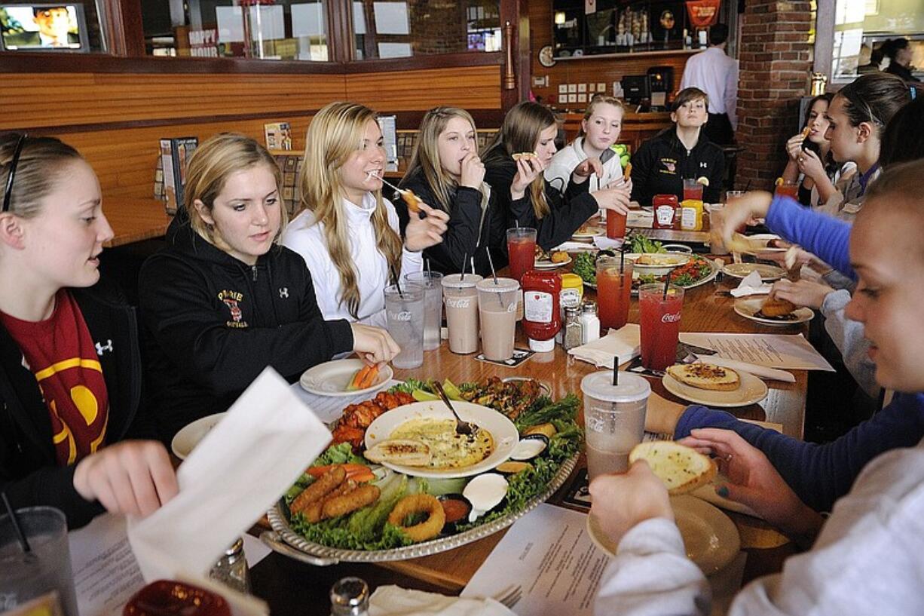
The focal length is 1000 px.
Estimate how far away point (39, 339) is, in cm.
173.6
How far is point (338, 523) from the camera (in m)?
1.35
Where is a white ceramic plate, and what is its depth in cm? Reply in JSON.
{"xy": [442, 412], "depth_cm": 165.1}
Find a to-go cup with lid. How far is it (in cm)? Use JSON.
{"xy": [613, 419], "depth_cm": 144.2}
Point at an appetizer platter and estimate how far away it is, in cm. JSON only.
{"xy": [428, 472], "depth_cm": 143.7}
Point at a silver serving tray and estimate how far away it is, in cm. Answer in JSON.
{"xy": [415, 550], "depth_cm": 128.9}
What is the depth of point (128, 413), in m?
1.88
